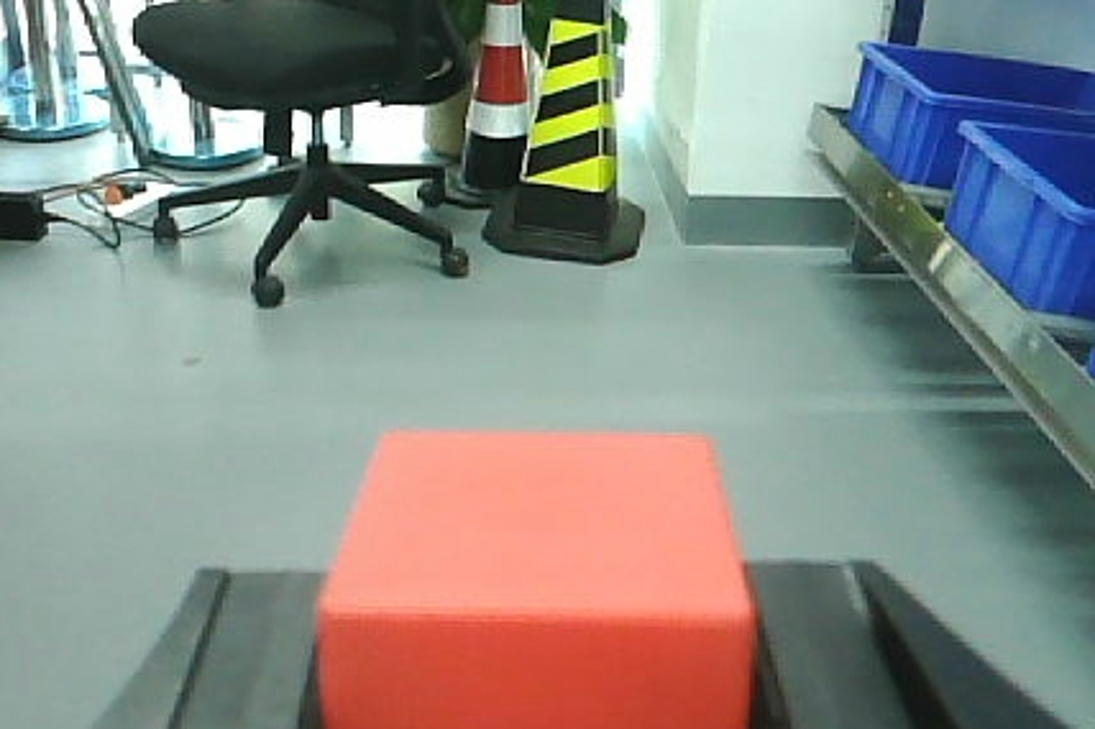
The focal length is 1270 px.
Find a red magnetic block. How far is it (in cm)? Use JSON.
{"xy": [535, 615], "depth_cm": 8.9}
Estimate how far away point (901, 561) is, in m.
1.741
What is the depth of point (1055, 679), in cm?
153.8
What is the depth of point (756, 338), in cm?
231.8
